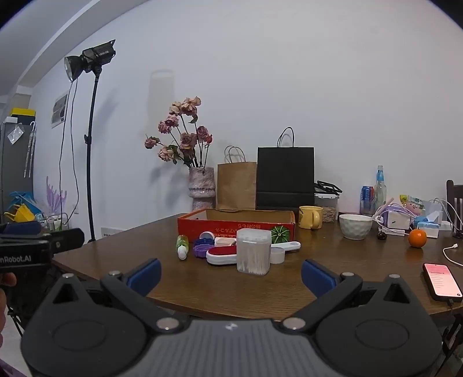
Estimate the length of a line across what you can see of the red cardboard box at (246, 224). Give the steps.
True size: about 32.4 cm
Endpoints: (177, 226), (294, 224)
Size in pixels = sqrt((294 - 177)^2 + (226 - 224)^2) = 117 px
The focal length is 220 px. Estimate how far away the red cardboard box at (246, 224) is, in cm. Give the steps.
Distance from the camera = focal length * true size / size in pixels = 220 * 32.4 / 117 = 60.9 cm
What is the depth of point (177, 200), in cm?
120.5
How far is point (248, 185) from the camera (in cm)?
99.4
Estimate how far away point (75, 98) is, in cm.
142.8
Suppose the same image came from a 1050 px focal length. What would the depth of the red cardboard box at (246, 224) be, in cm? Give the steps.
Distance from the camera = focal length * true size / size in pixels = 1050 * 32.4 / 117 = 290.8 cm
